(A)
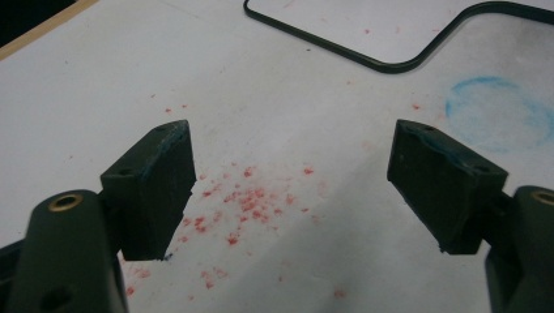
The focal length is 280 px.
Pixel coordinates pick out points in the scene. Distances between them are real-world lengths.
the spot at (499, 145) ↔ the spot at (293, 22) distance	156 mm
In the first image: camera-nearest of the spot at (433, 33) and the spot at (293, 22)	the spot at (433, 33)
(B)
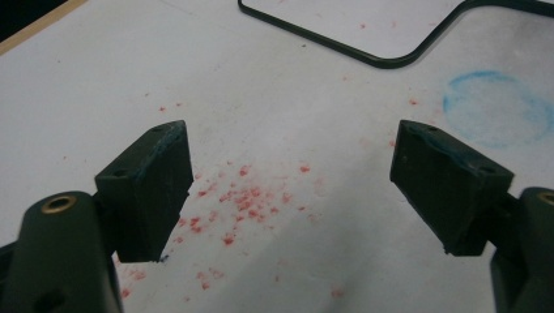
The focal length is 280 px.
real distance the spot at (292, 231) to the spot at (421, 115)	89 mm
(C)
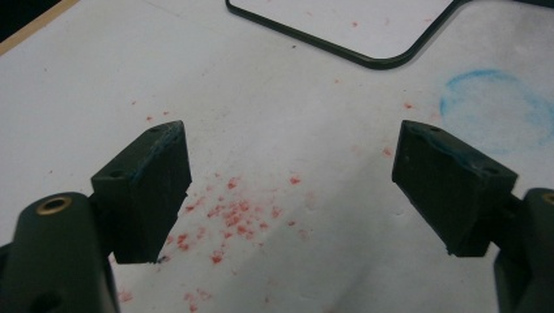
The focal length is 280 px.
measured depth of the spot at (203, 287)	123 mm
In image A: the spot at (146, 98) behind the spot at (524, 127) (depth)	73 mm
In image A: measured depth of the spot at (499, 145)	133 mm
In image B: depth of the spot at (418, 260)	112 mm
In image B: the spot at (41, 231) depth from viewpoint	60 mm
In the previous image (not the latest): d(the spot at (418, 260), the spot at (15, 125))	291 mm
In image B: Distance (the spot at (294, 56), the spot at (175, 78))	88 mm
